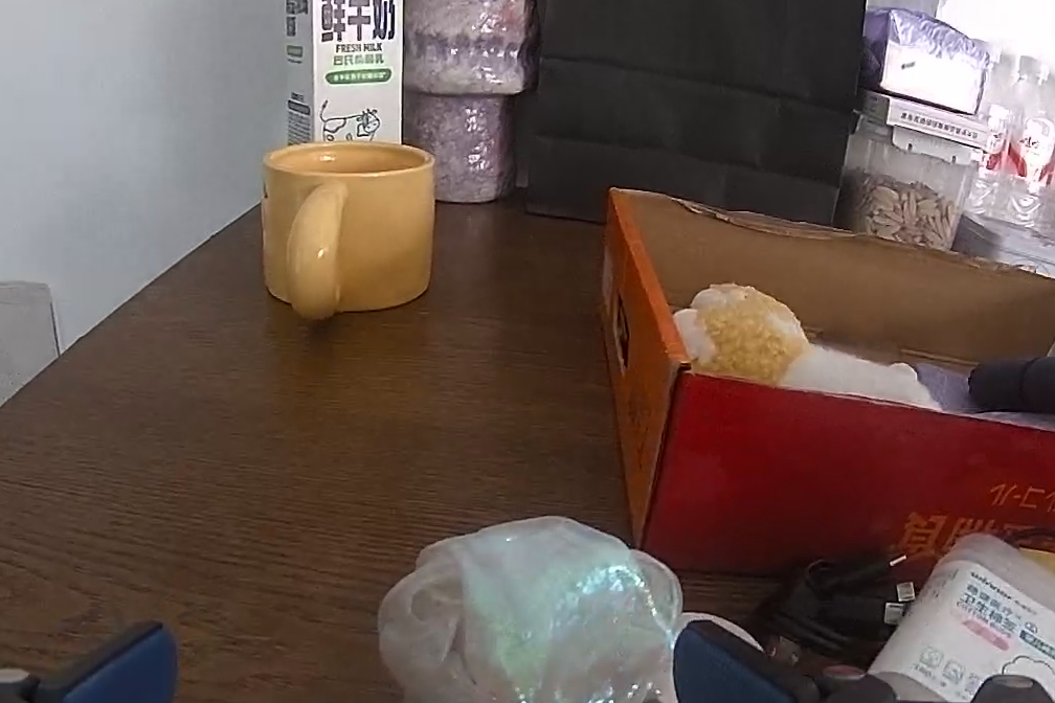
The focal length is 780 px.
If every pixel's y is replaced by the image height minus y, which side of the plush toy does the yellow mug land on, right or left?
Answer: left
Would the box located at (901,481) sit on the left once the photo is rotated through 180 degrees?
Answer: yes
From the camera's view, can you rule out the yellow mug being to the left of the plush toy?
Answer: no
